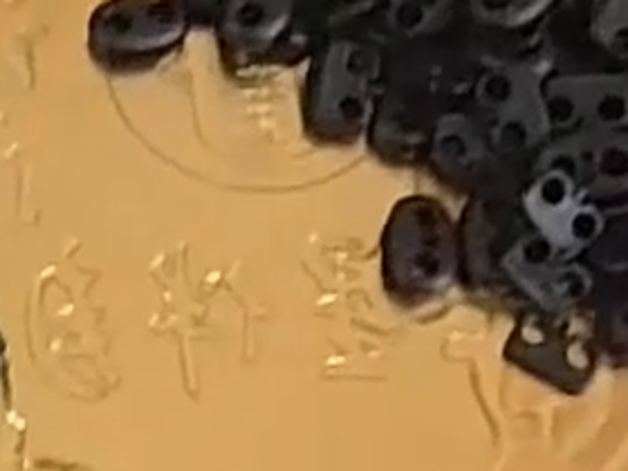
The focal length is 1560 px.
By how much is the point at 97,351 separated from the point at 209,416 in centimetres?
2.6

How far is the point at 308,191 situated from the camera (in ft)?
1.088

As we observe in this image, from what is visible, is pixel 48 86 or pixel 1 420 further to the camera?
pixel 48 86

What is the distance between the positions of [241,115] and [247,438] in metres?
0.072

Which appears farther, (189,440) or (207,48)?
(207,48)

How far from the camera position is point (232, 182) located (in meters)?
0.330

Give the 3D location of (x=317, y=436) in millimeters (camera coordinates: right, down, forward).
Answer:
(0, 40, 311)

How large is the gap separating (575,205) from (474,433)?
5.1 centimetres

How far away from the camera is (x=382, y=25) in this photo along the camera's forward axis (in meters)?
0.337

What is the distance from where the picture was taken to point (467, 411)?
31.7cm

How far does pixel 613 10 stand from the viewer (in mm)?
334

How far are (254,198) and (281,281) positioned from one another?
2.0 centimetres

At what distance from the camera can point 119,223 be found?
0.321 m

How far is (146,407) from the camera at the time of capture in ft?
1.011

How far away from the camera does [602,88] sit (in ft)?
1.081

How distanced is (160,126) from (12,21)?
4.1 centimetres

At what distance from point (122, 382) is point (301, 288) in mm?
42

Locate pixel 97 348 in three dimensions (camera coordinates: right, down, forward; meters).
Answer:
(-0.043, 0.023, 0.310)

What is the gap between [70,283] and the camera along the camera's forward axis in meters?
0.313

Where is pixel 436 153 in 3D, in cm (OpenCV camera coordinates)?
(2.5, -1.7, 33.4)

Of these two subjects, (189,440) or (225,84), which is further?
(225,84)
